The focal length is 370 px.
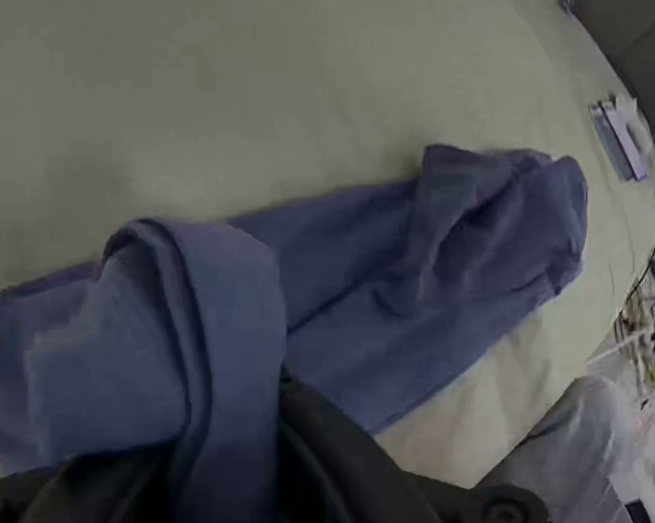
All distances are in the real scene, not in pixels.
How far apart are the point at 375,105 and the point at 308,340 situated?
192 millimetres

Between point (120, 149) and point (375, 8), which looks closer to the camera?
point (120, 149)

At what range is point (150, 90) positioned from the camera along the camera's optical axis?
199mm

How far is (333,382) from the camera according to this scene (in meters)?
0.19

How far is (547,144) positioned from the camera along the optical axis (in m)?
0.40

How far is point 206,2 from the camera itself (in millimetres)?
241

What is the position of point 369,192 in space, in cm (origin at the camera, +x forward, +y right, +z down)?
(23.8, 2.8, -4.3)

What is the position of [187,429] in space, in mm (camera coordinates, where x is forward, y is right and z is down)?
(75, -29, 39)

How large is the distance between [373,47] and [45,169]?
28.8 cm

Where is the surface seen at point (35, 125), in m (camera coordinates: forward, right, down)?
(0.160, -0.168, -0.077)

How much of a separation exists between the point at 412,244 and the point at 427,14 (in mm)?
323

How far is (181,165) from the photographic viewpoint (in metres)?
0.20

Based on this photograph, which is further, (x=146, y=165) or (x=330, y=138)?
(x=330, y=138)

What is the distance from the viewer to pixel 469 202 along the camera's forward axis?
0.746ft

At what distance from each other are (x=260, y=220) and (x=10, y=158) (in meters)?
0.15

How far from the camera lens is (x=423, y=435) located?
0.23 m

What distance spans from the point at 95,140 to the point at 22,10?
0.497 ft

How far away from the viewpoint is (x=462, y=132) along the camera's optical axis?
12.58 inches

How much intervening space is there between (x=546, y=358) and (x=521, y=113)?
0.883 feet

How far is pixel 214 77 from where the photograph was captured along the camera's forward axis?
22.2 centimetres

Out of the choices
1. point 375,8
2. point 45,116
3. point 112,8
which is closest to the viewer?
point 45,116

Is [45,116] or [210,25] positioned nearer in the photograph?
[45,116]

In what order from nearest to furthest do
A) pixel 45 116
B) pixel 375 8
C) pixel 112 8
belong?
pixel 45 116 → pixel 112 8 → pixel 375 8
